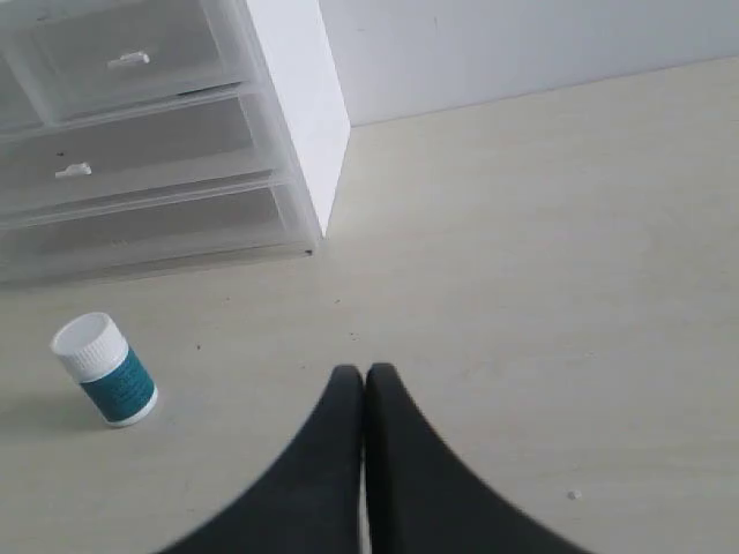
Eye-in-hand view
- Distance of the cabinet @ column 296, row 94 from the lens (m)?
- 0.475 m.
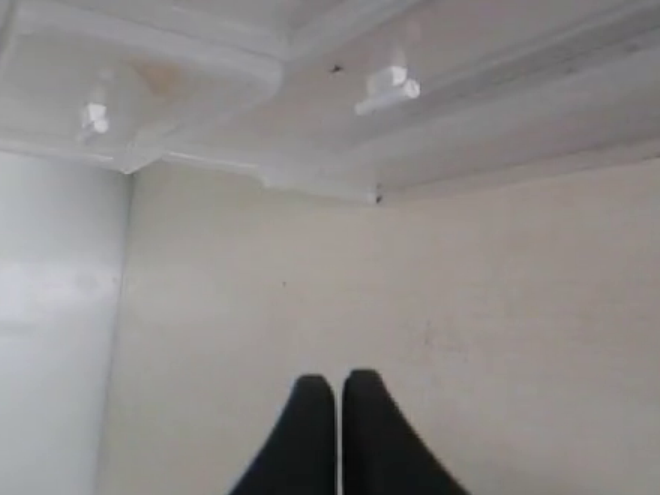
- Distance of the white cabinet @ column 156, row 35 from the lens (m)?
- 0.207 m.
